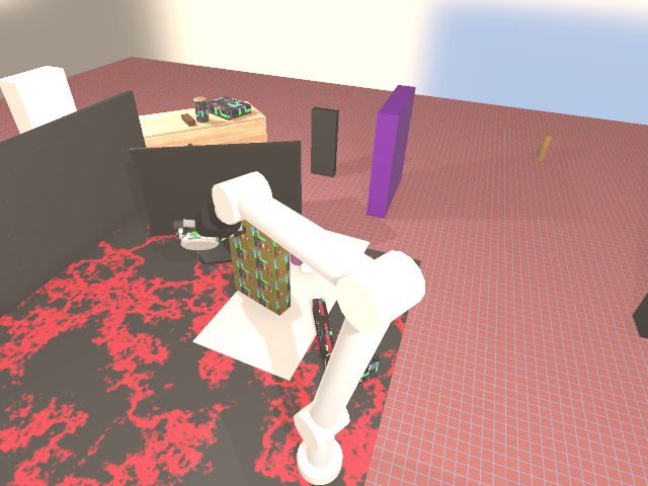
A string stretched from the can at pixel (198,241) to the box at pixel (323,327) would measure 1.5 ft.
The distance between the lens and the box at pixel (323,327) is 3.9 ft.
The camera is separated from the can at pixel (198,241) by 3.1 ft.
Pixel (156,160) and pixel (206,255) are 1.2 ft apart.
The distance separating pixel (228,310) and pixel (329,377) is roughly 2.3 ft.
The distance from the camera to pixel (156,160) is 4.2 ft.
